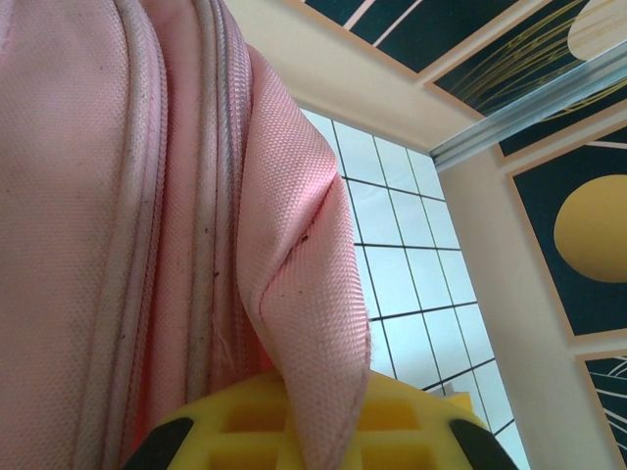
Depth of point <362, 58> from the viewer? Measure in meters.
0.513 m
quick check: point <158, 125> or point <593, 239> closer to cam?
Point <158, 125>
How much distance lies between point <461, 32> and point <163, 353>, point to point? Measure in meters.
0.568 m
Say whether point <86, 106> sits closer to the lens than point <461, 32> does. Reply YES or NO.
YES
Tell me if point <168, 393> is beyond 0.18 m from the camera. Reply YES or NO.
NO
